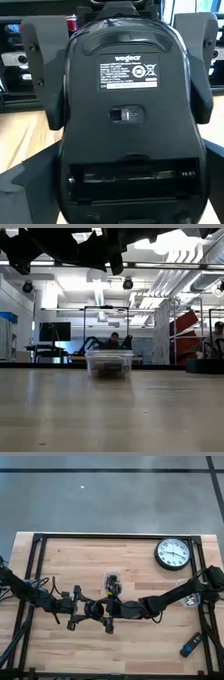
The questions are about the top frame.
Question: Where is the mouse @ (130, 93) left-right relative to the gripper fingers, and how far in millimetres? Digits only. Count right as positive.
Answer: -5

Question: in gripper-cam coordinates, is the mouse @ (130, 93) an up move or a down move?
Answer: up

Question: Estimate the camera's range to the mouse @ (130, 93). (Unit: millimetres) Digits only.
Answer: 81

